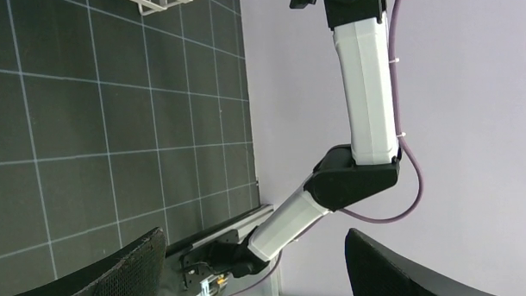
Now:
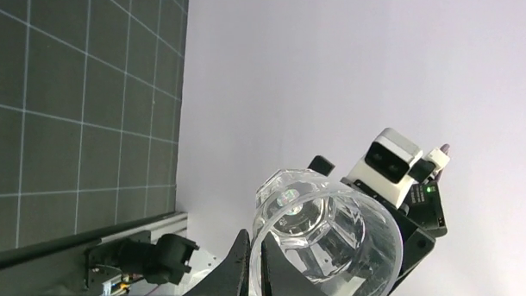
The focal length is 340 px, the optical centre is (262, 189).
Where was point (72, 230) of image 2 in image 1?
[166, 242]
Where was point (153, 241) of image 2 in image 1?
[241, 238]
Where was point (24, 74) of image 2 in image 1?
[103, 124]
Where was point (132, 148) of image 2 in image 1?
[207, 159]
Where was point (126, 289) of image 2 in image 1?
[224, 283]
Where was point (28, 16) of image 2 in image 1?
[97, 76]
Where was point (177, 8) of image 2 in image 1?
[228, 13]
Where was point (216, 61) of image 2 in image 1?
[276, 53]
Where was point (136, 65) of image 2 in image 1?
[197, 82]
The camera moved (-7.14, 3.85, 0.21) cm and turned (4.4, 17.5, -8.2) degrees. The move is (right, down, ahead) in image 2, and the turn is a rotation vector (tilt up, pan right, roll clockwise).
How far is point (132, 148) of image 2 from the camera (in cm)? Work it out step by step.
In image 1: (207, 159)
Lens distortion: small
Without the rotation = (207, 159) rotated by (-4.4, -17.5, 8.2) degrees = (96, 167)
Shift in x = 96 - 132 = -36 px
Pixels from centre = 96 - 262 = -166 px
Depth = (focal length × move right - pixels from centre × move ahead) / shift = (340 × (-7.14) - (-166) × 0.21) / (-36) = (-2427.6 - (-34.86)) / (-36) = -2392.74 / (-36) = 66.5 cm
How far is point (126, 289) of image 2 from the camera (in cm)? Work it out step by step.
In image 1: (224, 283)
Lens distortion: small
Without the rotation = (224, 283) rotated by (-4.4, -17.5, 8.2) degrees = (92, 307)
Shift in x = 92 - 126 = -34 px
Pixels from centre = 92 - 262 = -170 px
Depth = (focal length × move right - pixels from centre × move ahead) / shift = (340 × (-7.14) - (-170) × 0.21) / (-34) = (-2427.6 - (-35.7)) / (-34) = -2391.9 / (-34) = 70.4 cm
